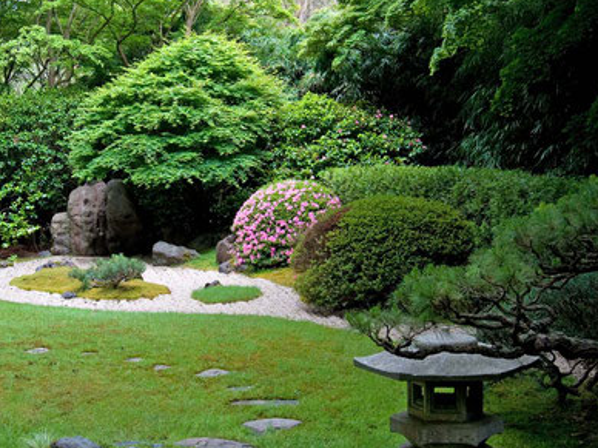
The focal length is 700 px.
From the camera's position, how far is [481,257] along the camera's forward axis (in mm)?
3552

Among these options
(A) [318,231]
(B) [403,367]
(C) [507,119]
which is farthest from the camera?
(C) [507,119]

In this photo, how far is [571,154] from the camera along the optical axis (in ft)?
30.4

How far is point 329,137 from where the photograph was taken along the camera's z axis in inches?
511

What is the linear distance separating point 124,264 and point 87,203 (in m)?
3.95

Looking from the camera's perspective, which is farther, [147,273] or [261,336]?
[147,273]

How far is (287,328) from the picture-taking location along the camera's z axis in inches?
299

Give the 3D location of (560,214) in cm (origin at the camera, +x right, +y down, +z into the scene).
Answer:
(124, -4, 359)

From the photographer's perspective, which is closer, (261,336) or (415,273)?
(415,273)

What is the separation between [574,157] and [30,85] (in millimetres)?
14675

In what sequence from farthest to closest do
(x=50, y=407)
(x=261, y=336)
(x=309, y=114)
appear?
(x=309, y=114)
(x=261, y=336)
(x=50, y=407)

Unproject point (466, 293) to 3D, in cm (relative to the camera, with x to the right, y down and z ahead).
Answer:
(76, 32, 337)

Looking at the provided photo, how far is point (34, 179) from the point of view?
14224 millimetres

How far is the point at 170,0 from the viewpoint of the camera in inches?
687

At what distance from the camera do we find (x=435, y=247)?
7.91m

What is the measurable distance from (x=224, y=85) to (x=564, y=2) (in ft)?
28.9

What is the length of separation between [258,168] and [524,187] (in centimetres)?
597

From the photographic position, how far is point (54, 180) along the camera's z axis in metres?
14.3

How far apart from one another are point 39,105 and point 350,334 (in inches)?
401

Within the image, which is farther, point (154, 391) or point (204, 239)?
point (204, 239)

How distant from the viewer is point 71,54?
16.5 meters

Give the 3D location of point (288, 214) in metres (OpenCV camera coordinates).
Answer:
(-0.17, -0.14, 10.64)

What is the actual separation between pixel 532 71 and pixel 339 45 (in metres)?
6.65
